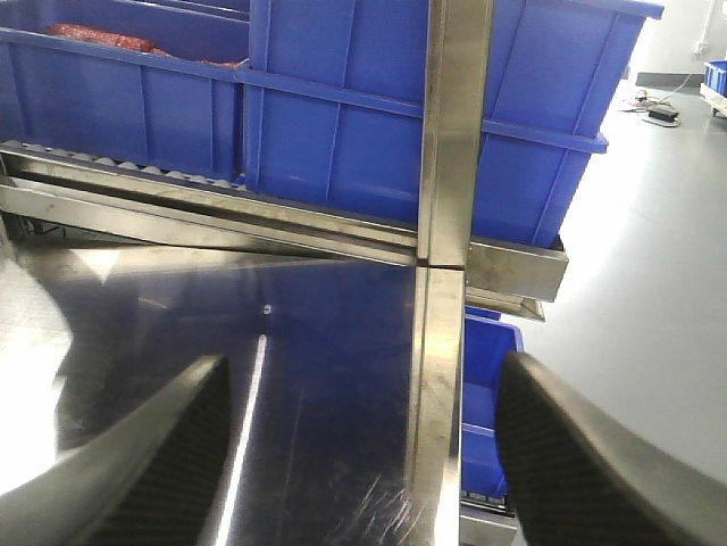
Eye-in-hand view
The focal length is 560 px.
<question>What's the camera's distance to the spot at pixel (94, 89)?</question>
<answer>approximately 816 millimetres</answer>
<question>How far back from the lens is the spot at pixel (385, 237)?</question>
<answer>approximately 754 millimetres</answer>
<question>I'd like the distance from the camera to the spot at pixel (219, 243).</question>
<answer>approximately 748 millimetres</answer>
<question>Order the spot at pixel (163, 399) and the spot at pixel (225, 98) by distance to the camera: which is closest?</question>
<answer>the spot at pixel (163, 399)</answer>
<question>Is the spot at pixel (599, 498) more remote from the camera than the spot at pixel (255, 250)? Write 1 for yes and 0 for no.</question>
<answer>0</answer>
<question>What's the length of the vector from the spot at pixel (163, 399) to the spot at pixel (219, 243)?</question>
<answer>approximately 672 millimetres</answer>
